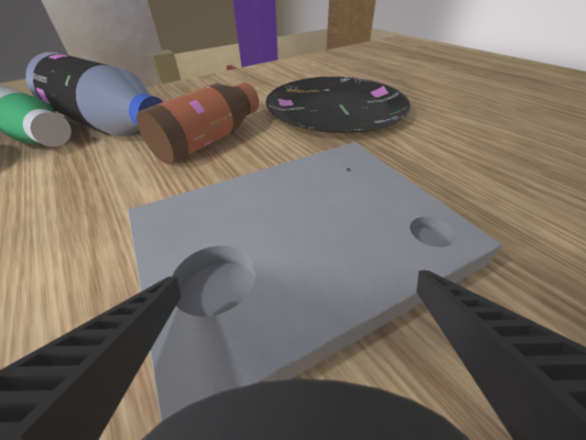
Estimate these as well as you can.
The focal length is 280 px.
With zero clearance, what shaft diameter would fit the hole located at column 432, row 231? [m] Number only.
0.024
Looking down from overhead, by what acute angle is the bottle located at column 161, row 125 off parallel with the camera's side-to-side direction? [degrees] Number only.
52
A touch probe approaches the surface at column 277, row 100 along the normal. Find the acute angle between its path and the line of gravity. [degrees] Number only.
21
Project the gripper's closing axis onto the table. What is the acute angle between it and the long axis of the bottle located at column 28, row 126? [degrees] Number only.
32
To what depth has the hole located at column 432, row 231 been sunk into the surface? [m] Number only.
0.009
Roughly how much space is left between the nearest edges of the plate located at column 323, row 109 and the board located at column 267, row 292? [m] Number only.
0.031
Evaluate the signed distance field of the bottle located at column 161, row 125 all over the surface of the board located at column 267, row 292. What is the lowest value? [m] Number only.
0.056
